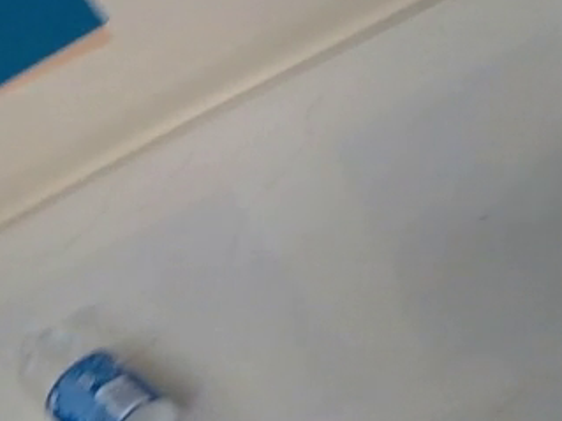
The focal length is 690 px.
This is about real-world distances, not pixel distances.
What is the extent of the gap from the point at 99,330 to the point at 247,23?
1.037 ft

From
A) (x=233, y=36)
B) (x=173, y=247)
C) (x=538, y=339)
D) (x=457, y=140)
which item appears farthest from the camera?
(x=233, y=36)

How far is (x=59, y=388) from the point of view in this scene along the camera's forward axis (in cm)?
48.2

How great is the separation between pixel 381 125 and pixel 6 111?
36.0cm

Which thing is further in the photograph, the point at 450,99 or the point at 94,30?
the point at 94,30

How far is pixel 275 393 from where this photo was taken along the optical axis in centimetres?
47.6

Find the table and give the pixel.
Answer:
(363, 411)

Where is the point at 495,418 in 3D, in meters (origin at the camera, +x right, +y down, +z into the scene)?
(0.124, 0.121, 0.409)

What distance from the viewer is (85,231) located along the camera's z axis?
2.172 ft

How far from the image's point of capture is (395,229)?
1.702ft

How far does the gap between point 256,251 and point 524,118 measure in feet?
0.74

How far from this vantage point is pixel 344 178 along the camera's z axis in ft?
1.87

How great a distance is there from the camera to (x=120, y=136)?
71.4cm

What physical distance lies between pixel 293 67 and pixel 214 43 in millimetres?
84

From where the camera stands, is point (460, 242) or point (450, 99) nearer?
point (460, 242)

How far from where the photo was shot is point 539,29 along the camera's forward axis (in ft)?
1.91

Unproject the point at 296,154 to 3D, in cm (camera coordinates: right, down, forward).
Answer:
(1.3, -4.9, 60.8)

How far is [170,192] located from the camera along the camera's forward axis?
2.119ft
